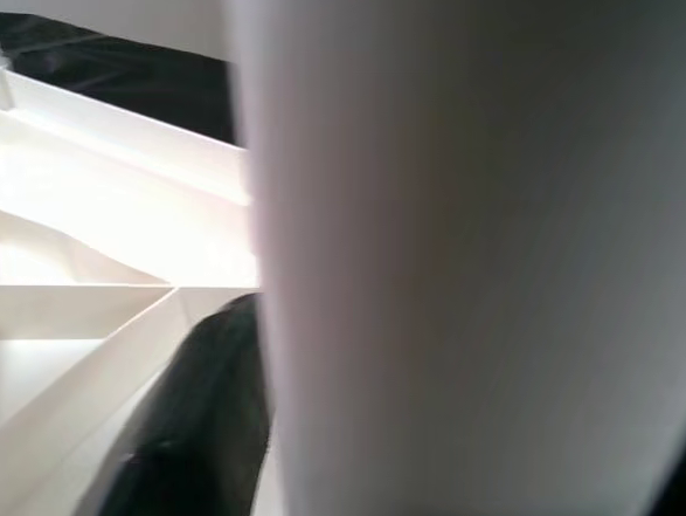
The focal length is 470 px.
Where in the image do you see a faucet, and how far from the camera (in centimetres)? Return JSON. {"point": null, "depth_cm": null}
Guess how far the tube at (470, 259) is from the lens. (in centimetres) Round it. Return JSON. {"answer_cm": 6}
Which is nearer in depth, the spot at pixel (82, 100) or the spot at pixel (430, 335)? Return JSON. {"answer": "spot at pixel (430, 335)"}
